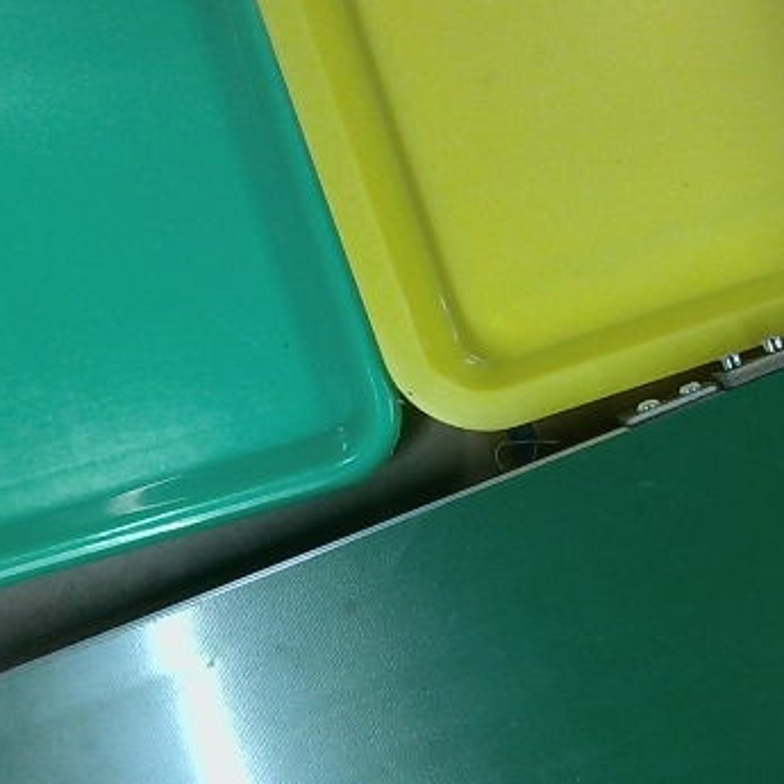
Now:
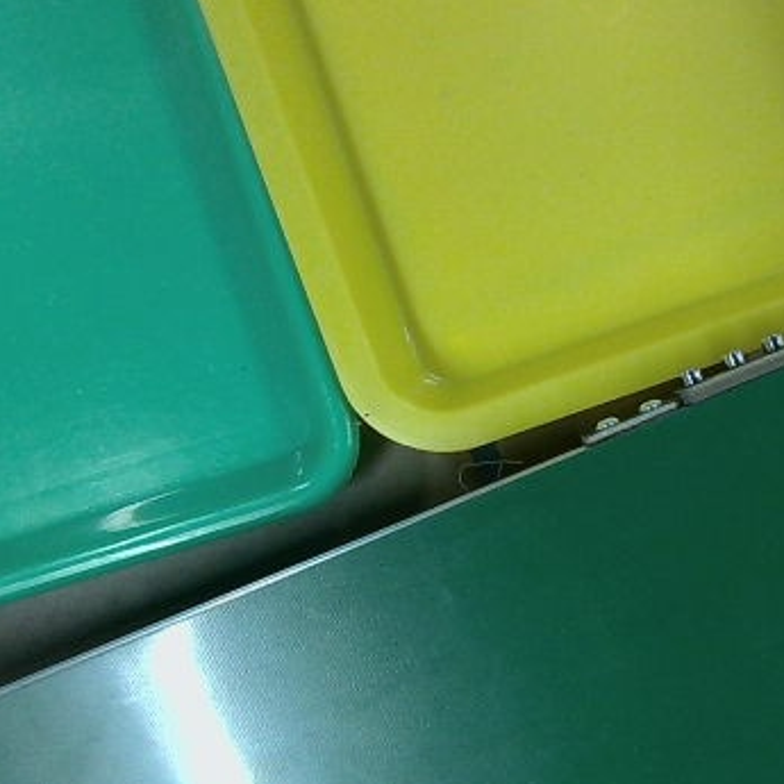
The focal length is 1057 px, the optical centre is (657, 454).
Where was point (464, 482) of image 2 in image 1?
[501, 462]
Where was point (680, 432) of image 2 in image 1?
[718, 415]
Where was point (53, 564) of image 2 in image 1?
[100, 535]
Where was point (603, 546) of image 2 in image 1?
[642, 524]
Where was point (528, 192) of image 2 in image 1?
[568, 177]
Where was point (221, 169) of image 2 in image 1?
[267, 149]
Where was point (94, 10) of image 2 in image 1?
out of view
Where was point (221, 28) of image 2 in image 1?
[273, 10]
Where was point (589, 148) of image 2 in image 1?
[628, 135]
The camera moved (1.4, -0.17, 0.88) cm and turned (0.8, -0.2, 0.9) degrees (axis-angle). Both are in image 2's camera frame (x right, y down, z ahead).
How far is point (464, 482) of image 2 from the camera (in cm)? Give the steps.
Match in image 1: (501, 462)
Lens distortion: small
Without the rotation = (501, 462) rotated by (-0.8, 0.2, -0.9) degrees = (505, 479)
Shift in x = 505 - 464 = 41 px
Pixels from centre = 505 - 657 = -152 px
Depth = (focal length × move right - pixels from centre × move ahead) / shift = (1057 × 1.4 - (-152) × 0.88) / 41 = (1479.8 - (-133.76)) / 41 = 1613.56 / 41 = 39.4 cm
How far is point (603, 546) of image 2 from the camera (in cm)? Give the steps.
Match in image 1: (642, 524)
Lens distortion: small
Without the rotation = (642, 524) rotated by (-0.8, 0.2, -0.9) degrees = (647, 539)
Shift in x = 647 - 603 = 44 px
Pixels from centre = 647 - 657 = -10 px
Depth = (focal length × move right - pixels from centre × move ahead) / shift = (1057 × 1.4 - (-10) × 0.88) / 44 = (1479.8 - (-8.8)) / 44 = 1488.6 / 44 = 33.8 cm
